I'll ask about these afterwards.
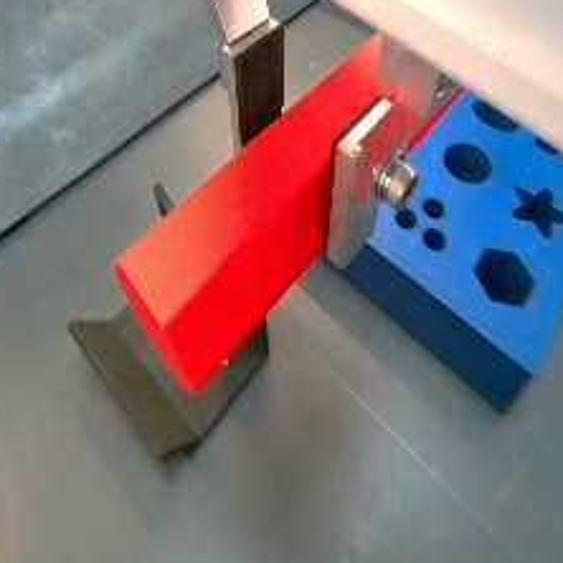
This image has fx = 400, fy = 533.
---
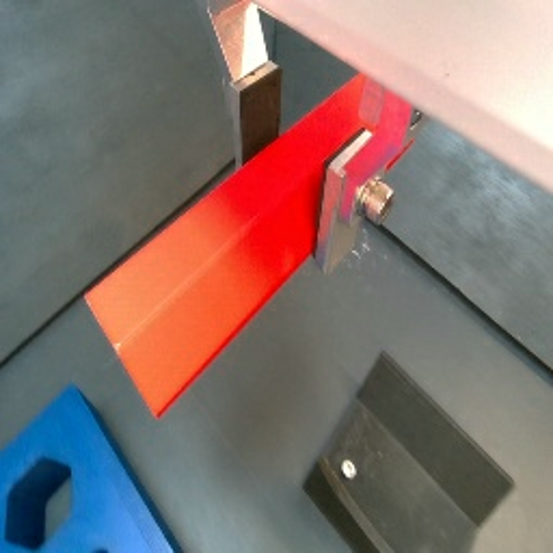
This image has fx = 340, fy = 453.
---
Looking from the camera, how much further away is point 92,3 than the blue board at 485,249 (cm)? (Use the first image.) From the camera, point 92,3 is more distant than the blue board at 485,249 by 13.4 cm.
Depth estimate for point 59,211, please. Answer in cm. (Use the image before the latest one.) Looking through the camera, point 59,211 is about 41.8 cm away.
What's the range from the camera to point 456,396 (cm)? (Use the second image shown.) The image puts point 456,396 at a depth of 31.8 cm.
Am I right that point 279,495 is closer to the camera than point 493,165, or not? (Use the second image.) Yes.
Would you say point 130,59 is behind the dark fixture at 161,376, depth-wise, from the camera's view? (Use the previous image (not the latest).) Yes.
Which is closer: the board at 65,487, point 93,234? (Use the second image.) Looking at the board at 65,487 and point 93,234, what sits nearer the lens is the board at 65,487.
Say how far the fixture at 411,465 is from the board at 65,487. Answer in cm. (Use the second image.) Measured in 3D, the distance from the fixture at 411,465 to the board at 65,487 is 28.2 cm.
